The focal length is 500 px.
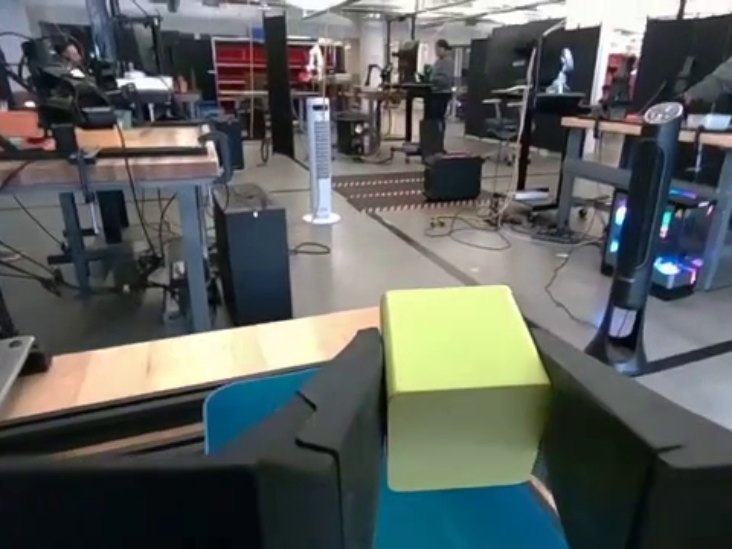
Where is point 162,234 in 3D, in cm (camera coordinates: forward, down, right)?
(262.9, -20.8, -104.2)

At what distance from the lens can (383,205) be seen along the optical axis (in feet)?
14.16

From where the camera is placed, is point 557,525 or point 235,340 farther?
point 235,340

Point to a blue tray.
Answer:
(263, 414)

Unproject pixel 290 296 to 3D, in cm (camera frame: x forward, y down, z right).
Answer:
(212.6, 9.3, -31.4)

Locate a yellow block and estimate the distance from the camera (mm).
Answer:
(464, 382), 87 mm

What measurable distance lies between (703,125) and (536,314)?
1348mm

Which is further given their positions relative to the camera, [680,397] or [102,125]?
[680,397]

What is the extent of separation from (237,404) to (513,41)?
4023 millimetres

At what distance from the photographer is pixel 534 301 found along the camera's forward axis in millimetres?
2513

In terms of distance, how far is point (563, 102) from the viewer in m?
3.43

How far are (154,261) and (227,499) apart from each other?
2478 millimetres

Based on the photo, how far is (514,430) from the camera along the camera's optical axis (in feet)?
0.30

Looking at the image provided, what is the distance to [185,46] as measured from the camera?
4.90 meters

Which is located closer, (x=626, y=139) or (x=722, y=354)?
(x=722, y=354)

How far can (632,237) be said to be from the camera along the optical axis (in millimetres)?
1771

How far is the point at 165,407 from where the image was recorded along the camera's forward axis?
35.5cm

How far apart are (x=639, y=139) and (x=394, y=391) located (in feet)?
6.29

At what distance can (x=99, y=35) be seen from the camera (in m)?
2.75
